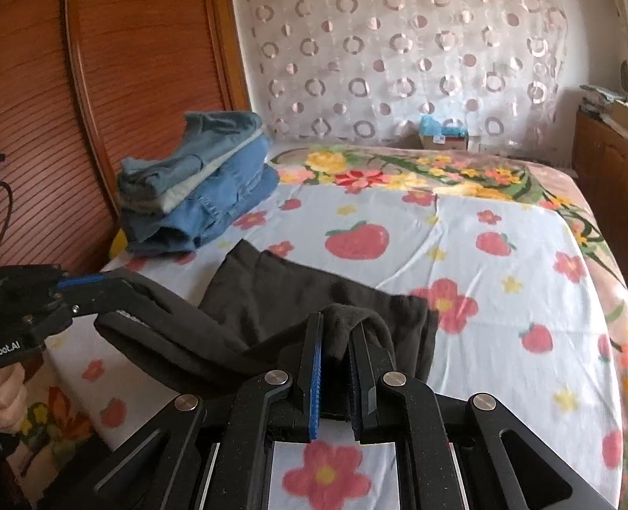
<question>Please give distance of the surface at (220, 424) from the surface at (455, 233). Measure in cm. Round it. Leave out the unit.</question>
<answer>34</answer>
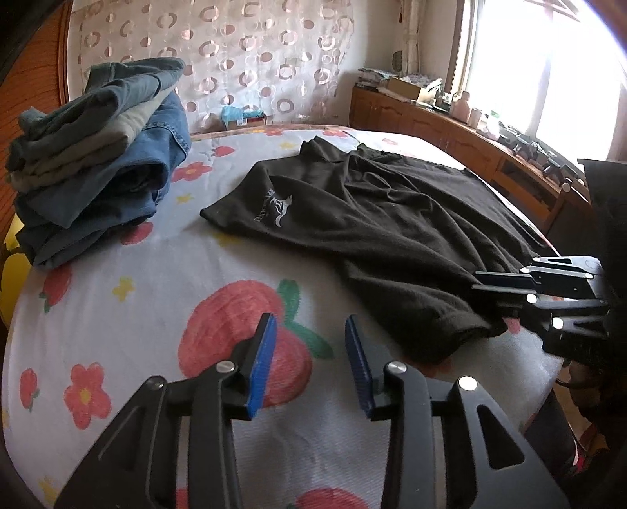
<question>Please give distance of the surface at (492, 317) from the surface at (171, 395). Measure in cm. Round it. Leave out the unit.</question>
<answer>18</answer>
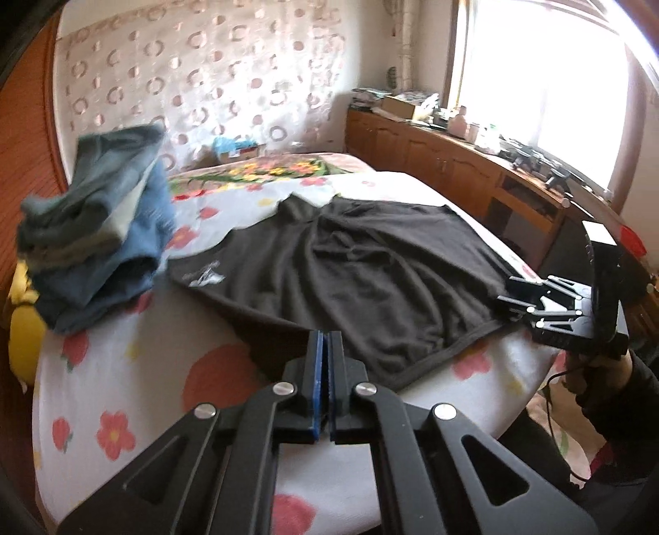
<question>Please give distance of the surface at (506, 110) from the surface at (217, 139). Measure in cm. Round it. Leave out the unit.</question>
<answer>215</answer>
